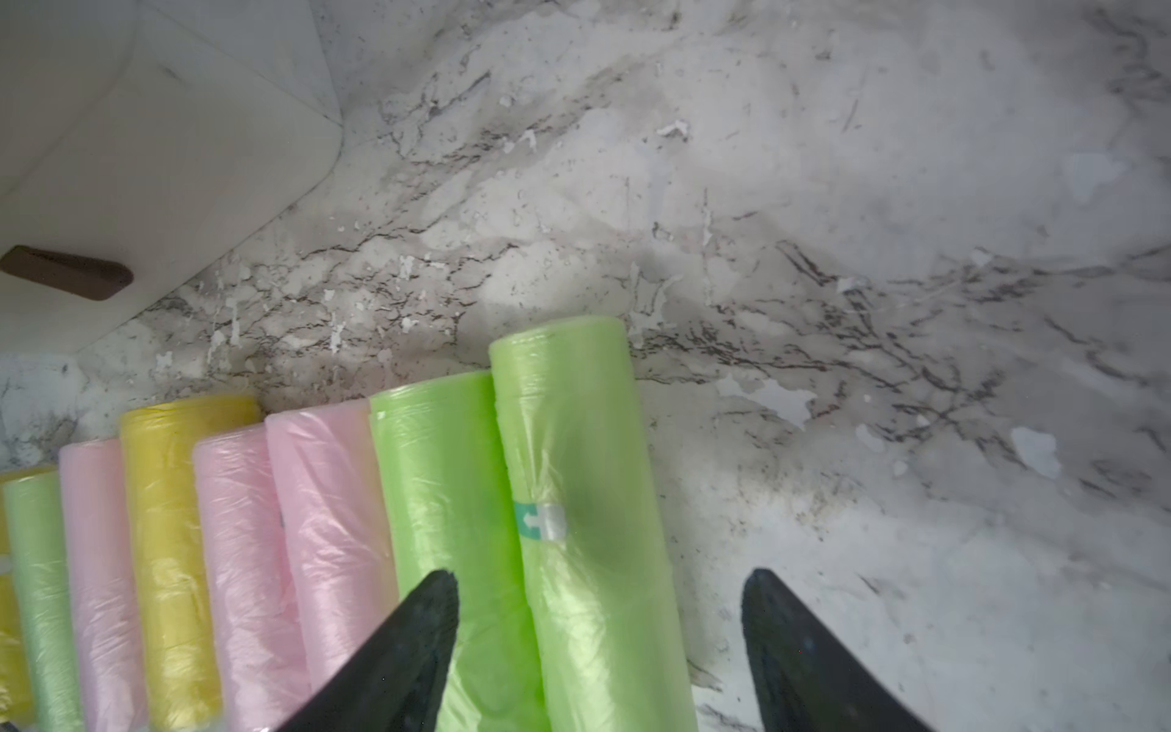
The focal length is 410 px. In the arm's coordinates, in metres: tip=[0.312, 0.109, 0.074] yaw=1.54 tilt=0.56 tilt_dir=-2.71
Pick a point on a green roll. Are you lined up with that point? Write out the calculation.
Green roll: at (599, 588)
Spot straight below the gripper: (615, 549)
Error right in the image ≈ -0.005 m
Error up in the image ≈ -0.011 m
Image right, in the arm's axes = (cos(yaw), sin(yaw)) = (cos(1.54), sin(1.54)) = (0.031, 1.000)
Image up, in the arm's axes = (-sin(yaw), cos(yaw)) = (-1.000, 0.031)
Move = error right * image right + error up * image up = -0.005 * (0.031, 1.000) + (-0.011) * (-1.000, 0.031) = (0.011, -0.005) m
New position = tip + move = (0.312, 0.109) + (0.011, -0.005) = (0.323, 0.104) m
Length of the move = sqrt(0.011^2 + (-0.005)^2) = 0.012 m
Lined up (within 0.02 m)? 0.012 < 0.02, so yes
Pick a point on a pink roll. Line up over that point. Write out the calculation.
Pink roll: at (246, 555)
Spot straight below the gripper: (615, 549)
Error right in the image ≈ -0.149 m
Error up in the image ≈ -0.020 m
Image right, in the arm's axes = (cos(yaw), sin(yaw)) = (cos(1.54), sin(1.54)) = (0.031, 1.000)
Image up, in the arm's axes = (-sin(yaw), cos(yaw)) = (-1.000, 0.031)
Move = error right * image right + error up * image up = -0.149 * (0.031, 1.000) + (-0.020) * (-1.000, 0.031) = (0.015, -0.150) m
New position = tip + move = (0.312, 0.109) + (0.015, -0.150) = (0.327, -0.041) m
Length of the move = sqrt(0.015^2 + (-0.150)^2) = 0.151 m
Lined up before moving (within 0.02 m)? 0.151 >= 0.02, so no
